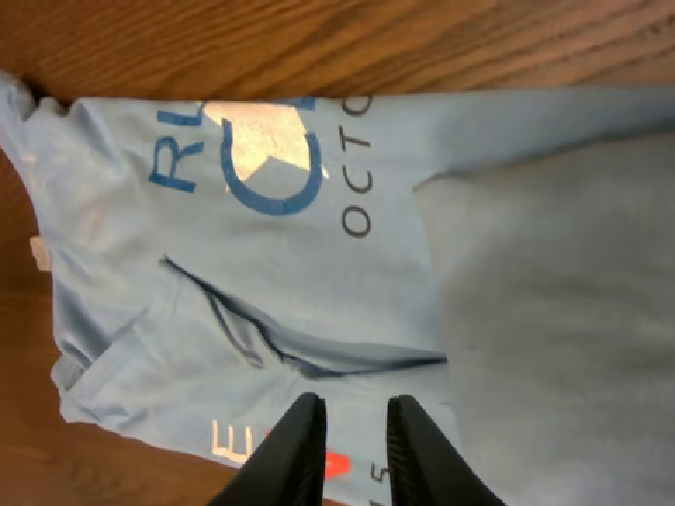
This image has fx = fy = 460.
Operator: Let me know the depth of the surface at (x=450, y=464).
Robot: 6.3 centimeters
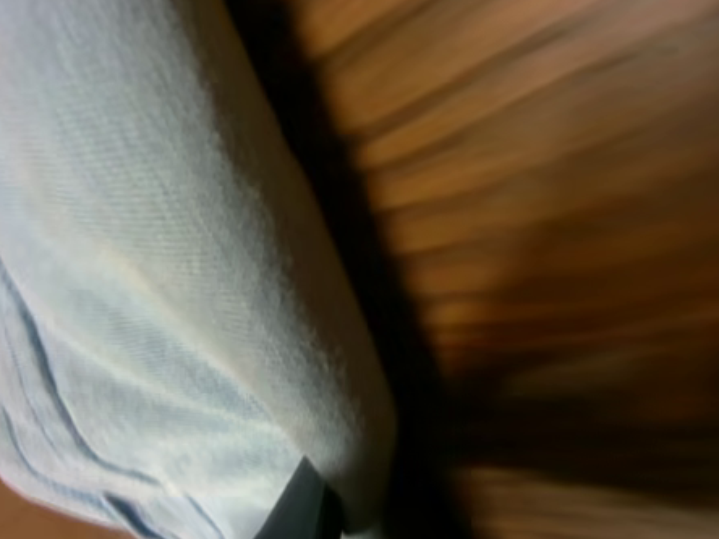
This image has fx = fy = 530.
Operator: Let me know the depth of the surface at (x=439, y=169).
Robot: 6.4 centimeters
